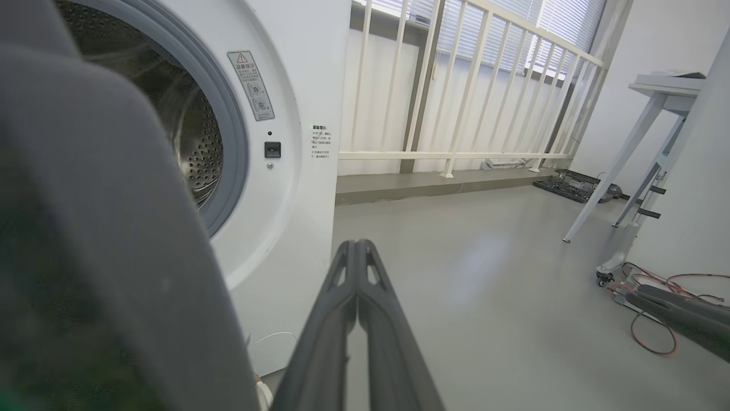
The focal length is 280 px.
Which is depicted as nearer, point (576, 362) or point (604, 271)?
point (576, 362)

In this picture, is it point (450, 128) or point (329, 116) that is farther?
point (450, 128)

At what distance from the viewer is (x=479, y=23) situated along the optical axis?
133.5cm

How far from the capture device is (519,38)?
4.714ft

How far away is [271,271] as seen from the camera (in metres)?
0.428

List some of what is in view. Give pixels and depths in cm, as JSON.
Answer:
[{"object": "white railing", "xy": [467, 113], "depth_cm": 154.7}]

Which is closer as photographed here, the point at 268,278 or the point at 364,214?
the point at 268,278

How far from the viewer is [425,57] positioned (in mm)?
1283

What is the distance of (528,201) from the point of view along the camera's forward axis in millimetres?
1682

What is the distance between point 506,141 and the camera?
5.931ft

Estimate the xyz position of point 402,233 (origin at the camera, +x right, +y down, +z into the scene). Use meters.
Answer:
(0.155, 0.132, 1.137)

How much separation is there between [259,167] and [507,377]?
0.659 m

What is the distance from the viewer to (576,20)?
66.16 inches

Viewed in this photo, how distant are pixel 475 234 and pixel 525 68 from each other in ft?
3.546

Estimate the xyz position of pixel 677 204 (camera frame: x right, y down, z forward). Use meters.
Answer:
(1.030, 0.009, 0.875)

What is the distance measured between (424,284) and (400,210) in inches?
20.60

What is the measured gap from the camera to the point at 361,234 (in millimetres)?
1091

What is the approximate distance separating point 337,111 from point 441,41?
1.178m
